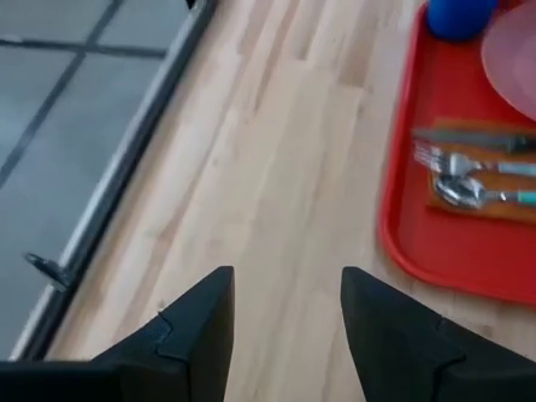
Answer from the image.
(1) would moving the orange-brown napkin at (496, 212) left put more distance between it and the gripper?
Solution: no
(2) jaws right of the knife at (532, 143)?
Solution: no
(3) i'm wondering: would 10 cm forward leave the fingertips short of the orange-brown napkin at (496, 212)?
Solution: yes
